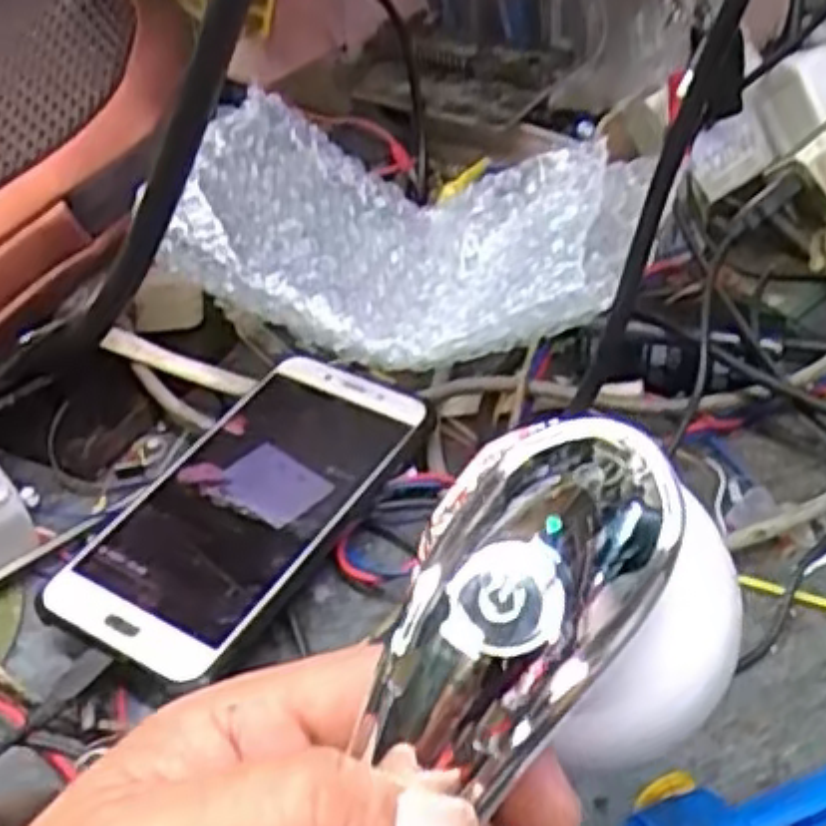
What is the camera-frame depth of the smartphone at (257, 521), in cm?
42.5
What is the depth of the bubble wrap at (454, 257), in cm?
42.4
